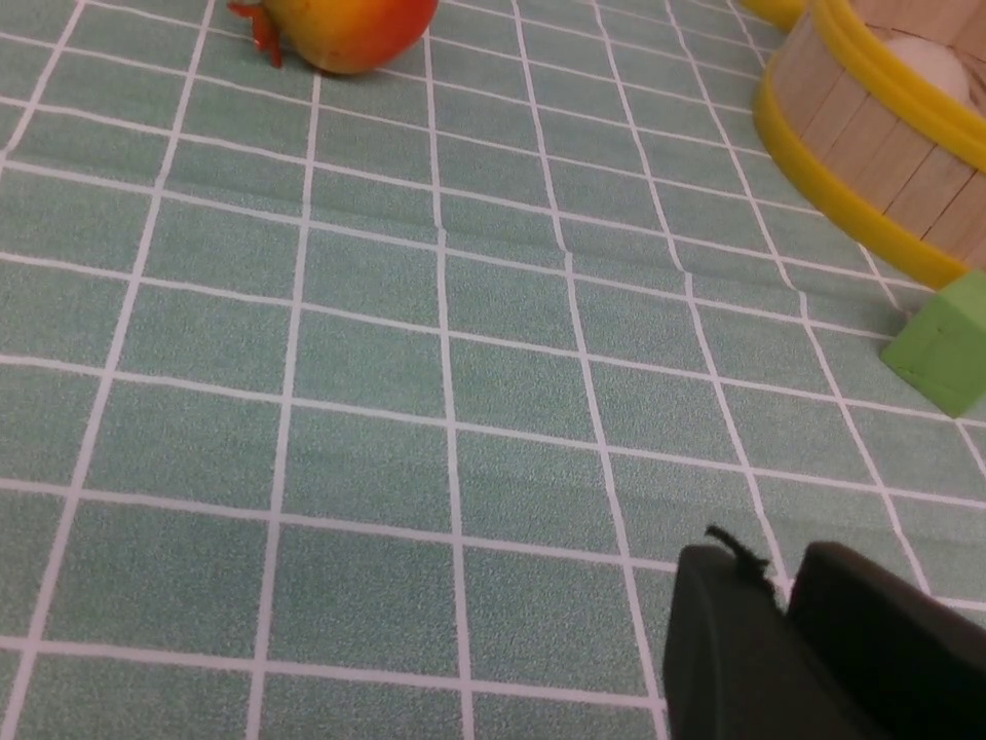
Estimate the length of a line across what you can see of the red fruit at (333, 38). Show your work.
True size: about 6.7 cm
Opposite edges: (253, 38), (420, 38)
Size in pixels = 420 - 253 = 167 px
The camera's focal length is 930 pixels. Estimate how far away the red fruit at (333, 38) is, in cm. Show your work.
Depth = focal length * true size / size in pixels = 930 * 6.7 / 167 = 37.3 cm
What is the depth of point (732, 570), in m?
0.106
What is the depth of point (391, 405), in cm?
26.6
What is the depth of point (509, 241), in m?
0.338
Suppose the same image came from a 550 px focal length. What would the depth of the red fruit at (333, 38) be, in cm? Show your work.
Depth = focal length * true size / size in pixels = 550 * 6.7 / 167 = 22.1 cm
